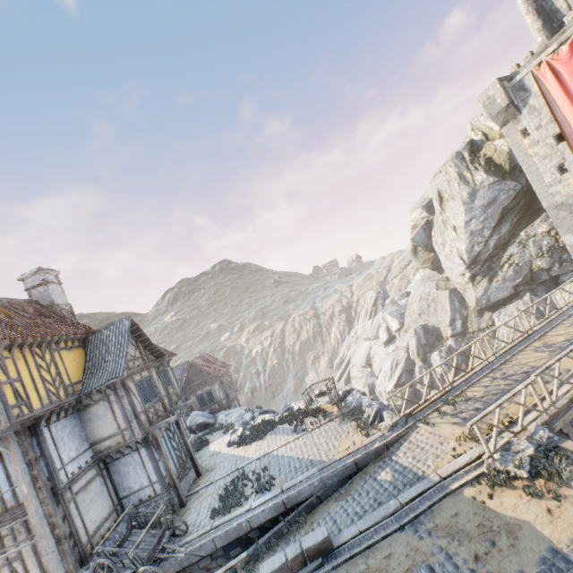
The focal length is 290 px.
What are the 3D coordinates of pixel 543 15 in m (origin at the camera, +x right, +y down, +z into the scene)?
(18.05, -19.05, 20.16)

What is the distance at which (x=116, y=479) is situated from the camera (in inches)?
551

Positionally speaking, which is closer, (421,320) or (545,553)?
(545,553)

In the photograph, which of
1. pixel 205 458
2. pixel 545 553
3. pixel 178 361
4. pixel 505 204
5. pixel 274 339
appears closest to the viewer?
pixel 545 553

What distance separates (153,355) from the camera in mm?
17953

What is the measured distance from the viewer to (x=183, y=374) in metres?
31.2

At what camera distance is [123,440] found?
1357 centimetres

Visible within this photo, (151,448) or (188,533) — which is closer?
(188,533)

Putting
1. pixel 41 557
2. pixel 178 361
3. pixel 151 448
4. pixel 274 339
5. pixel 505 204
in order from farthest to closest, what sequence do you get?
pixel 178 361 → pixel 274 339 → pixel 505 204 → pixel 151 448 → pixel 41 557

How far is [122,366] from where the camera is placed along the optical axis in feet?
45.4

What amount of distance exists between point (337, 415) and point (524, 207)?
2244 centimetres

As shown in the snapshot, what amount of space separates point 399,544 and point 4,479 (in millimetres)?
14179

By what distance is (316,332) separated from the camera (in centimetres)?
6234

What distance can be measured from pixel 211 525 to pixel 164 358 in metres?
9.69

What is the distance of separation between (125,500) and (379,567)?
41.8 feet

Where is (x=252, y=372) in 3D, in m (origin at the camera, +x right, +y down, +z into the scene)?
(-6.93, 17.84, 59.16)

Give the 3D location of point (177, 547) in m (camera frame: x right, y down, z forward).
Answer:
(-4.03, 9.66, 10.61)

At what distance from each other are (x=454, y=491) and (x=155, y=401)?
14.4 metres

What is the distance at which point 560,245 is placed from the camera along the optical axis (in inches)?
849

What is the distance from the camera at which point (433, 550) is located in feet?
22.2

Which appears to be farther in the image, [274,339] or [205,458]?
[274,339]

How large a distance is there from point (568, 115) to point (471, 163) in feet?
26.4

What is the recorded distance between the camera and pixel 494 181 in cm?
2348
